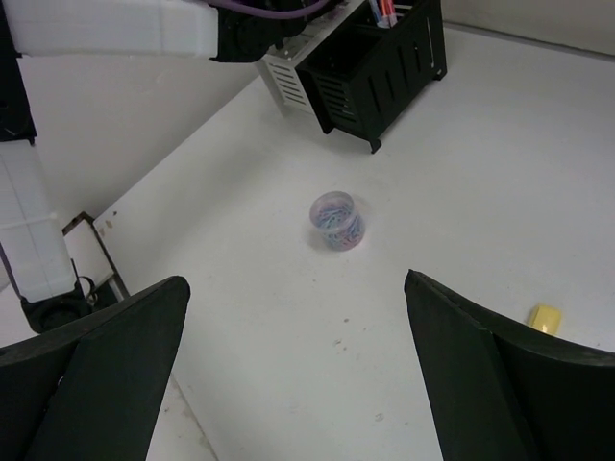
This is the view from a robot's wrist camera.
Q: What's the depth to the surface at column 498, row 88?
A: The depth of the surface at column 498, row 88 is 0.539 m.
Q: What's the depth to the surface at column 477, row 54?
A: The depth of the surface at column 477, row 54 is 0.591 m.
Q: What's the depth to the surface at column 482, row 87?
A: The depth of the surface at column 482, row 87 is 0.551 m.
